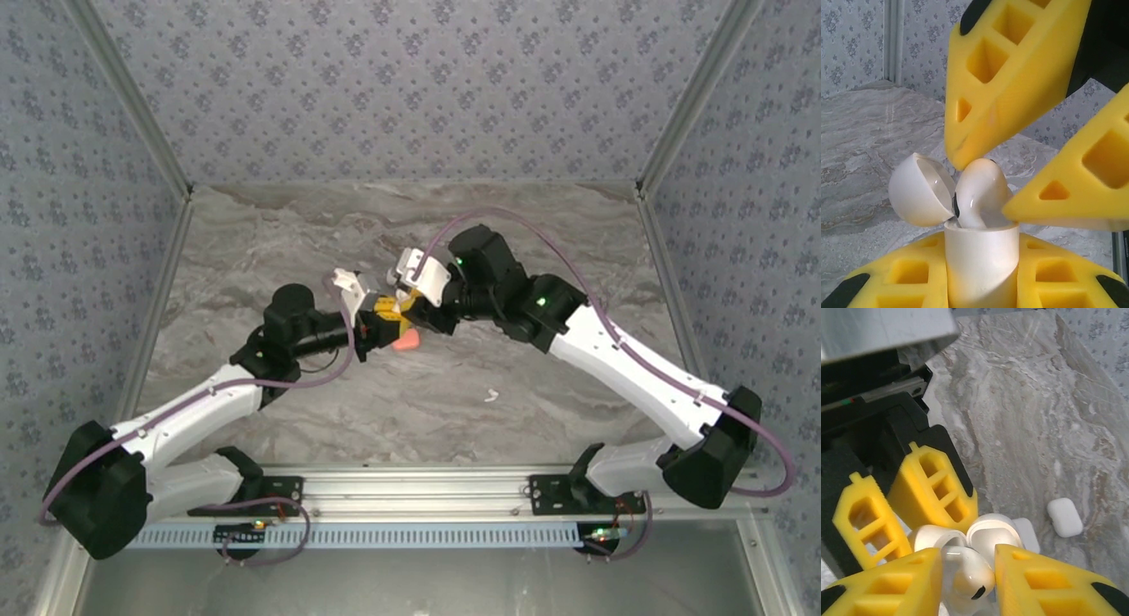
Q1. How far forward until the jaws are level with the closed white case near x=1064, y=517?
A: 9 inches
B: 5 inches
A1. A: 9 inches

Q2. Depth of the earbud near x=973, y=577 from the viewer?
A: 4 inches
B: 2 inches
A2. A: 4 inches

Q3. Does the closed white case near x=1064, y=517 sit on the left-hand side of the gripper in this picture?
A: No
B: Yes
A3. A: No

